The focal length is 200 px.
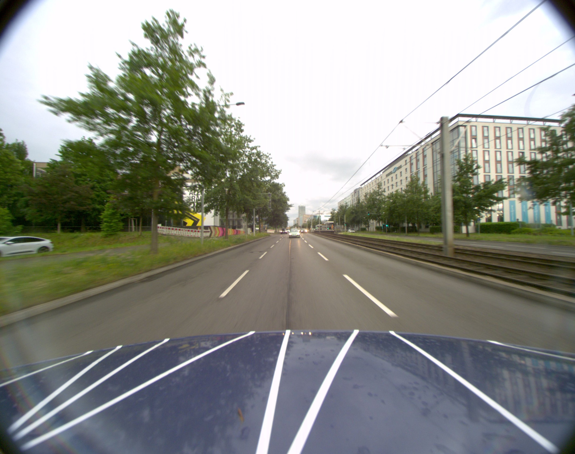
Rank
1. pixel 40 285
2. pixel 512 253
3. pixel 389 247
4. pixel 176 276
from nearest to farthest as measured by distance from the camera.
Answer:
pixel 40 285 < pixel 176 276 < pixel 512 253 < pixel 389 247

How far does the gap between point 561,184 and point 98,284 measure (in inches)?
1194

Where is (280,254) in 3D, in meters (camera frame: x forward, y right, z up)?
(12.79, -0.49, -1.59)

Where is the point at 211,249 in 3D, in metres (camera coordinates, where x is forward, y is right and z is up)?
(13.74, -5.22, -1.34)

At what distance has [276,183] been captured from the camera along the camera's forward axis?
146ft

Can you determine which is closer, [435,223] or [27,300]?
[27,300]

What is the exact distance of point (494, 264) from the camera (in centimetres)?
858

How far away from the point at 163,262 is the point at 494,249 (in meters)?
20.6

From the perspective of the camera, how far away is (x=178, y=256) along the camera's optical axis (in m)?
10.0

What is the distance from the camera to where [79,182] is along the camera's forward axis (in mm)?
22575

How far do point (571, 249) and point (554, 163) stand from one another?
7.08m

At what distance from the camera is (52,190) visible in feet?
69.6

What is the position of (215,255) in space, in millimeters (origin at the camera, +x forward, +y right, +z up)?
(12962, -4677, -1698)

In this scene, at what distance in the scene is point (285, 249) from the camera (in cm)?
1555

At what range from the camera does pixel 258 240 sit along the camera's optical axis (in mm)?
28726

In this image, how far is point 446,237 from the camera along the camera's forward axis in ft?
35.0

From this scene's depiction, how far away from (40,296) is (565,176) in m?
30.1

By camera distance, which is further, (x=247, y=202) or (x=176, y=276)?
(x=247, y=202)

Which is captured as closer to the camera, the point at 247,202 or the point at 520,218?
the point at 247,202

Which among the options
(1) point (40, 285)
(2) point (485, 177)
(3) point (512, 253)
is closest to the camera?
(1) point (40, 285)

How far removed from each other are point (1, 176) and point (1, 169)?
3.63ft

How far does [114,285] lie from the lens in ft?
19.0

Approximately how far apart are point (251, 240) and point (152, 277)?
1807 centimetres
